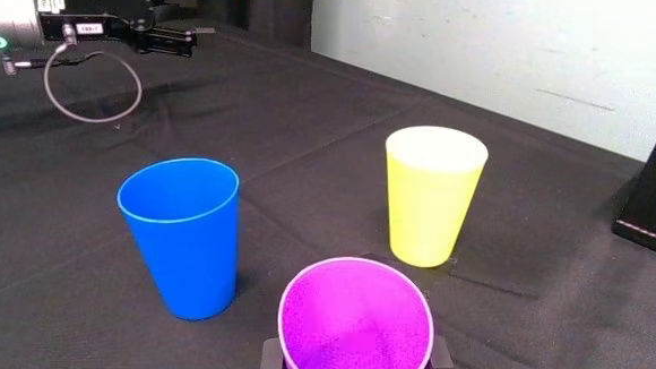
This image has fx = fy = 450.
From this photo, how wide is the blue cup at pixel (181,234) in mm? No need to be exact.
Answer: 54
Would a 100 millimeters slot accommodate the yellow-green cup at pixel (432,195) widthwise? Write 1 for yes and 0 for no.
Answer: 1
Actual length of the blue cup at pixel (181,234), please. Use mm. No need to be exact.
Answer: 94
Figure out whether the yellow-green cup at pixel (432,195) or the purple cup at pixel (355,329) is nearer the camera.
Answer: purple cup
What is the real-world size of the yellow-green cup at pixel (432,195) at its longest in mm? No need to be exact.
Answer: 97
